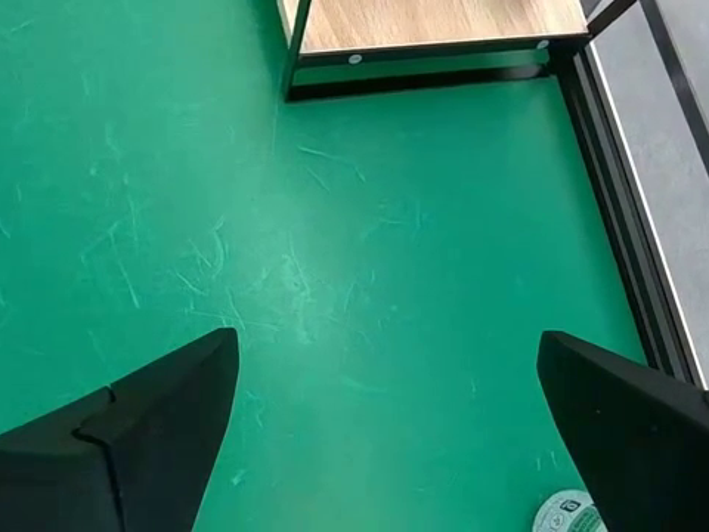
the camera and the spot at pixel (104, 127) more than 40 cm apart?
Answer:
No.
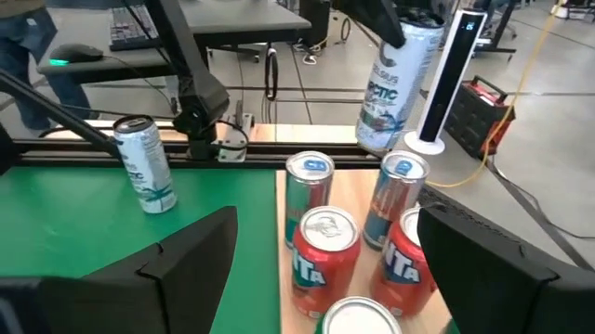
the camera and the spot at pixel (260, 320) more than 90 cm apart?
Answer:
No.
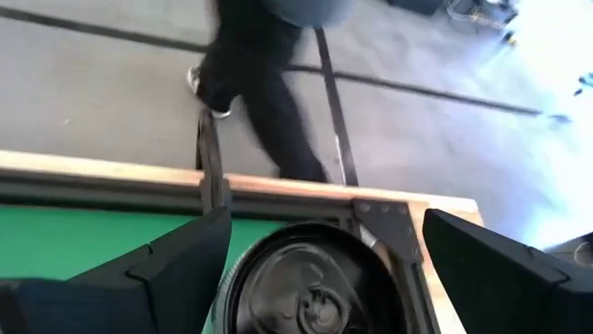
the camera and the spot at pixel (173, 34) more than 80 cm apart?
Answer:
Yes.
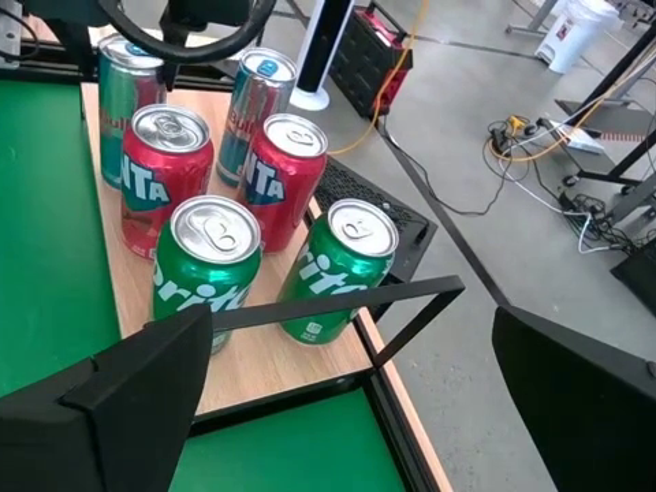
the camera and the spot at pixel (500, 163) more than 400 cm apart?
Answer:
No.
